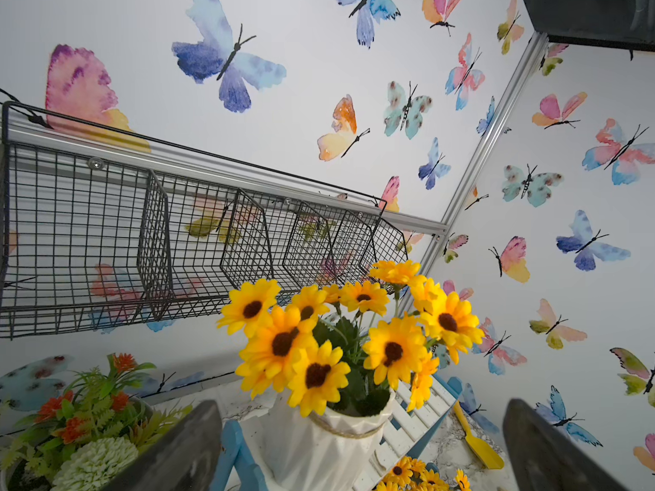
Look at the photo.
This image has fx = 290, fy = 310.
Query: Give an estimate of the distance between the orange pot located at (71, 426) and the spot at (364, 403). Tell me briefly.
Result: Looks like 31.4 cm.
Query: Camera distance of the spot at (646, 335)? Answer in a sentence.
Result: I'd estimate 55.5 cm.
Query: Could you work out the distance between the spot at (364, 390) and the top pot located at (320, 447)? Tell me briefly.
Result: Straight line: 4.6 cm.
Query: Work out whether the top pot located at (320, 447) or the orange pot located at (71, 426) is the more distant one. Answer in a sentence.
Result: It would be the orange pot.
Query: Quick one: depth of the spot at (364, 390)? Answer in a sentence.
Result: I'd say 21.3 cm.
Query: Measure how far the spot at (318, 231) and the spot at (646, 335) are from each other. Tell me briefly.
Result: Just about 74.6 cm.
